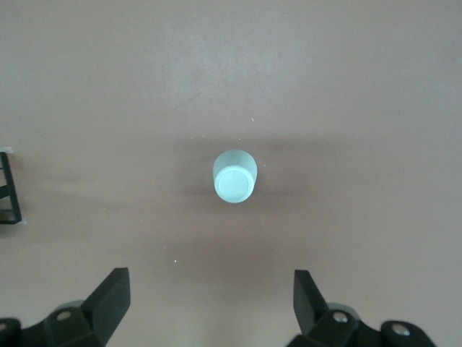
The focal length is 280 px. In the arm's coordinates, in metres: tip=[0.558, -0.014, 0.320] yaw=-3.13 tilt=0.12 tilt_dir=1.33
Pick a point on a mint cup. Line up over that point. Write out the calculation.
Mint cup: pixel (235, 177)
Going straight down, the gripper lands at: (228, 177)
Error right in the picture ≈ 0.010 m
Error up in the picture ≈ 0.001 m
Picture right, in the arm's axes = (cos(yaw), sin(yaw)) = (cos(-3.13), sin(-3.13)) = (-1.000, -0.012)
Picture up, in the arm's axes = (-sin(yaw), cos(yaw)) = (0.012, -1.000)
Move = error right × picture right + error up × picture up = 0.010 × (-1.000, -0.012) + 0.001 × (0.012, -1.000) = (-0.010, -0.001) m
New position = tip + move = (0.558, -0.014) + (-0.010, -0.001) = (0.548, -0.015) m
Distance to move = √((-0.010)² + (-0.001)²) = 0.010 m
Lined up already (within 0.02 m)? 0.010 < 0.02, so yes
